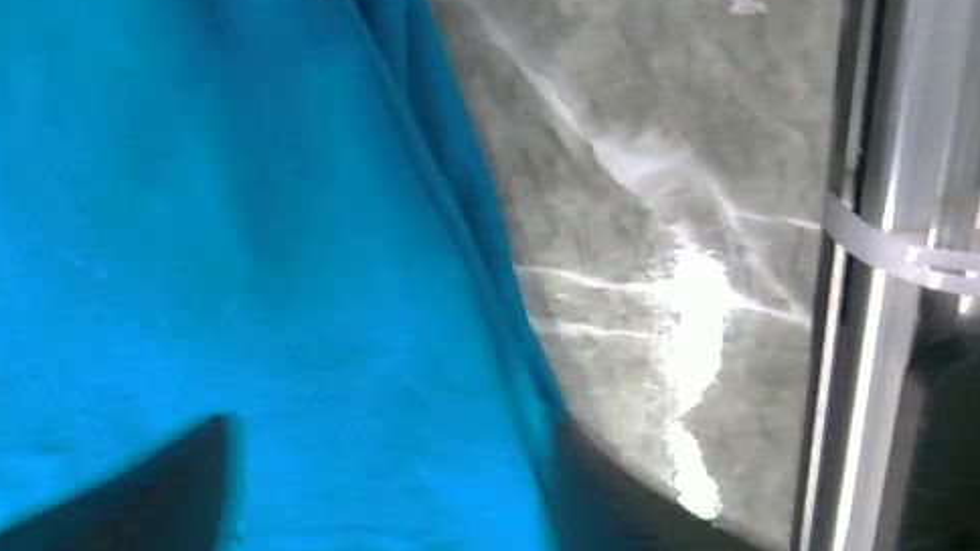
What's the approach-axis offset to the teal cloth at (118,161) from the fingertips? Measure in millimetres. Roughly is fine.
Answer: About 46 millimetres.
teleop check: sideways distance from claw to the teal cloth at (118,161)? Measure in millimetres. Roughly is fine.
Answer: Should be 54 millimetres to the left.
